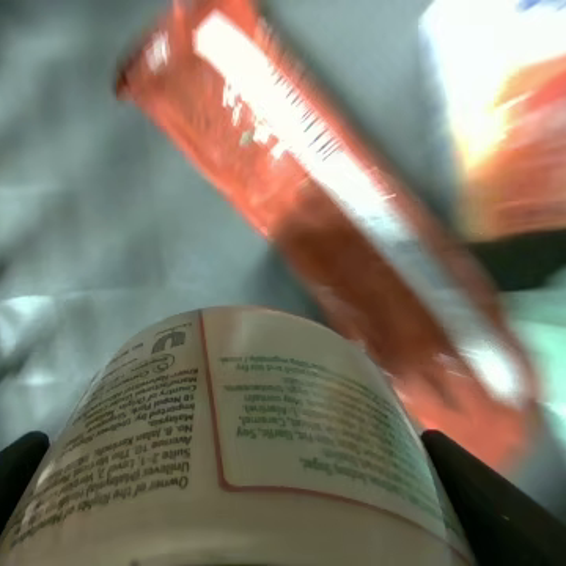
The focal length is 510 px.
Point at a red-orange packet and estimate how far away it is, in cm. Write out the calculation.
Pixel: (211, 77)
Edges: (299, 274), (398, 182)
Size in pixels = √((398 - 299)² + (274 - 182)²) = 135 px
True size ≈ 4.1 cm
Distance = focal length × true size / size in pixels = 510 × 4.1 / 135 = 15.5 cm
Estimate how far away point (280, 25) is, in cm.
15.6
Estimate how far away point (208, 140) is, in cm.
15.6
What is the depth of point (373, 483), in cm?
6.6
